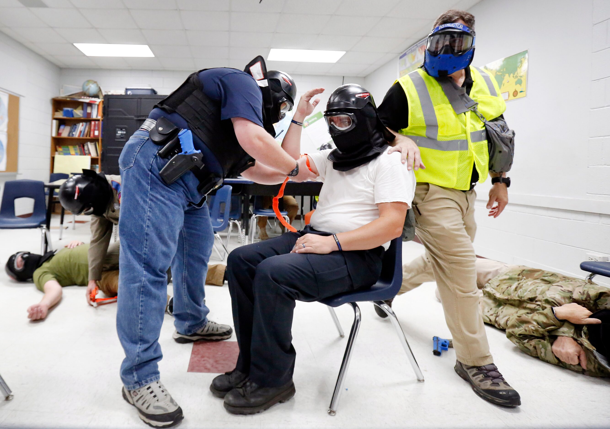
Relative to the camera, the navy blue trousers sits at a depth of 5 ft.
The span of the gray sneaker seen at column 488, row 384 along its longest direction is 1 ft.
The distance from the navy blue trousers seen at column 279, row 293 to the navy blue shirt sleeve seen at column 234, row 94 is 2 ft.
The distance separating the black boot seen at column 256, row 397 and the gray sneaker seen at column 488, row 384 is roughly 3 ft.
